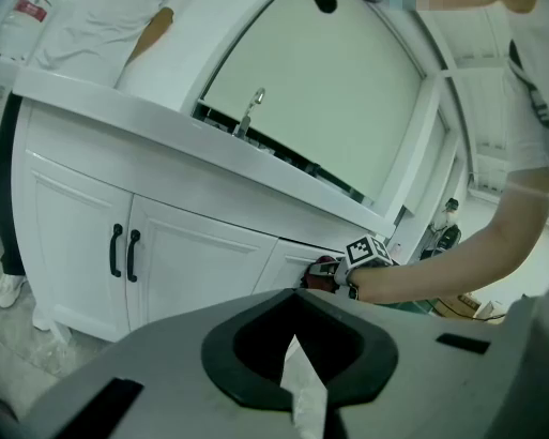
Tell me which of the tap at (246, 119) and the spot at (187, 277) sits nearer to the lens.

The spot at (187, 277).

